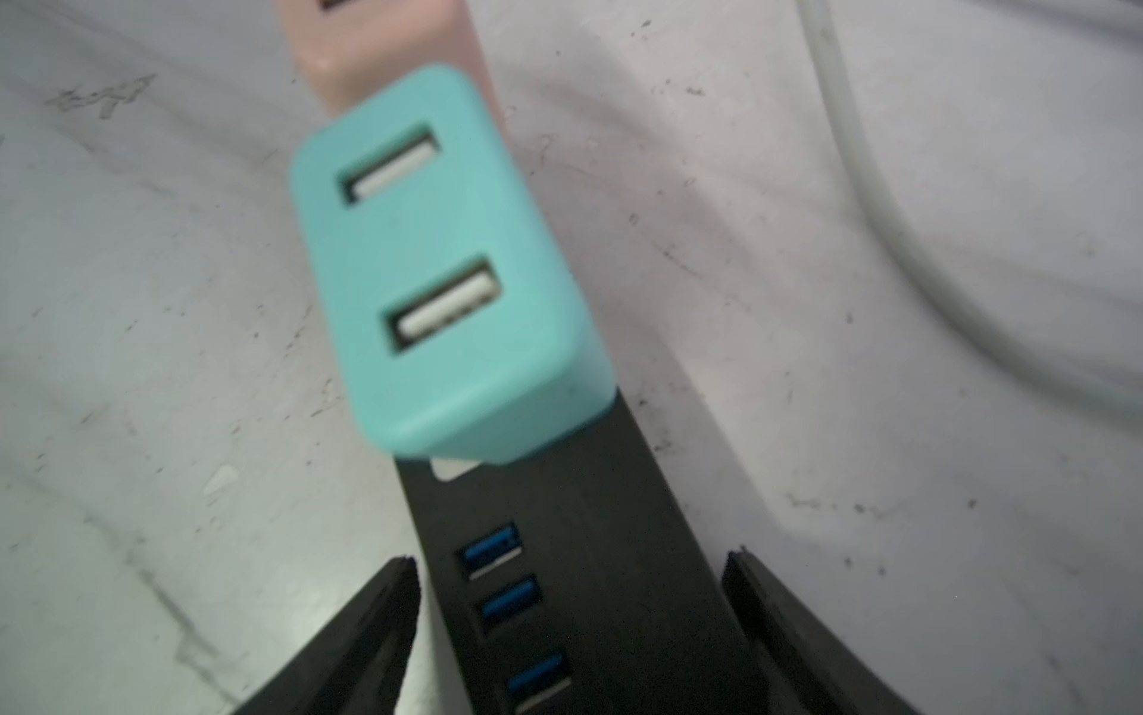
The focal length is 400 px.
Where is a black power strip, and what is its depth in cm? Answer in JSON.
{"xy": [589, 619], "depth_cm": 7.2}
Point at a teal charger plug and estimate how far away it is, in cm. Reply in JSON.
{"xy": [470, 348], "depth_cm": 3.9}
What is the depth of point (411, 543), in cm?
10.8
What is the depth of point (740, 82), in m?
0.140
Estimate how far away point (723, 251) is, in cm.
12.3
